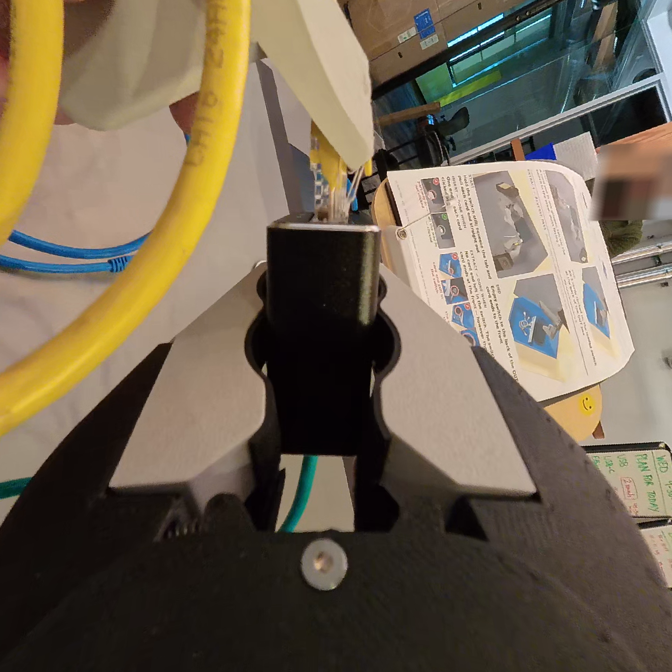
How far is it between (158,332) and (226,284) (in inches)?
4.11

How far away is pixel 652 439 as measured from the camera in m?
3.97

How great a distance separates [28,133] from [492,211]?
46.8 centimetres

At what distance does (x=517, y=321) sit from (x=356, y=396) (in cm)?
39.8

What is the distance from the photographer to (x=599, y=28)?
12.462 ft

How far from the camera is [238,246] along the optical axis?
42.8cm

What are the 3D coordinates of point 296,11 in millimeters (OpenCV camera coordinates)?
(-7, -58, 61)

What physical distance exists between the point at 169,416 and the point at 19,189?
0.149 ft

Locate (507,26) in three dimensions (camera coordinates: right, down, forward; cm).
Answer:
(68.0, -125.0, 143.2)

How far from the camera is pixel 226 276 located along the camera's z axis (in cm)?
39.8

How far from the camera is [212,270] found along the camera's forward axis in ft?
1.25

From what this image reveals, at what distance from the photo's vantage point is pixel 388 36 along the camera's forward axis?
3120mm

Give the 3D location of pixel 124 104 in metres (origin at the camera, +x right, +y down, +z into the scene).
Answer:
(-0.044, -0.049, 0.073)

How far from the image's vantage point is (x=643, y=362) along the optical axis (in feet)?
12.81

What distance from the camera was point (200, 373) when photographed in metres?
0.08

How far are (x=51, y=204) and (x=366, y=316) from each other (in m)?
0.27

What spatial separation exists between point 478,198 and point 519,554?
44.8 cm

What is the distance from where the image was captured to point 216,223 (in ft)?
1.31
